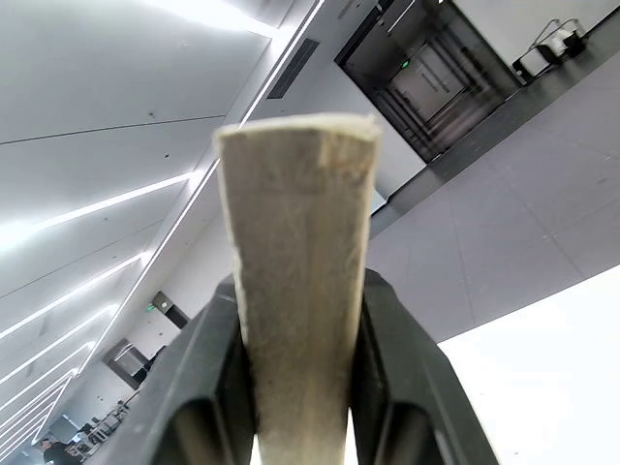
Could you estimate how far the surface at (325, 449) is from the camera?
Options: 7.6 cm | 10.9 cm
7.6 cm
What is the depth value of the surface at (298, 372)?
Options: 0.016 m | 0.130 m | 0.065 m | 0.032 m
0.065 m
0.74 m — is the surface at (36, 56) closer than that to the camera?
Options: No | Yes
No
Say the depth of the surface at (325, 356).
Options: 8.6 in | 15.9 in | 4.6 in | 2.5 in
2.5 in
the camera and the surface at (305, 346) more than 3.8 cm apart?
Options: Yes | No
Yes
